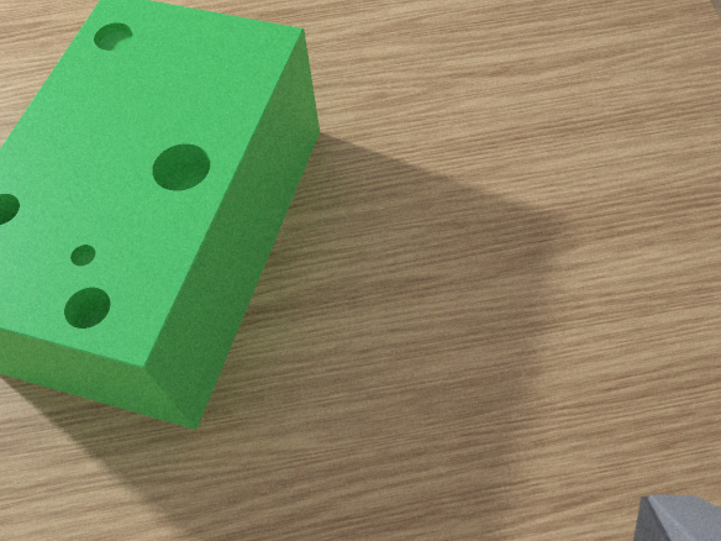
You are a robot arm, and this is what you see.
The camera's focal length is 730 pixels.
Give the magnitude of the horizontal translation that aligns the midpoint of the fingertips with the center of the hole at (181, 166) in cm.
16.7 centimetres
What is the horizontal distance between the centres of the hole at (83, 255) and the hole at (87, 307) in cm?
2.2 centimetres
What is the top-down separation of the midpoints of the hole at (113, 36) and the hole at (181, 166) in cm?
8.1 centimetres
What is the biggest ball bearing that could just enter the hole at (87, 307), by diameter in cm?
1.6 centimetres
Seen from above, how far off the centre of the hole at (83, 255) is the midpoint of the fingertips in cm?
15.1 centimetres
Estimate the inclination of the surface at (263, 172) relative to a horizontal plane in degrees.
90 degrees
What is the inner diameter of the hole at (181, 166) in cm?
2.2 centimetres
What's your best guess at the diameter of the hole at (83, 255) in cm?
0.9 centimetres
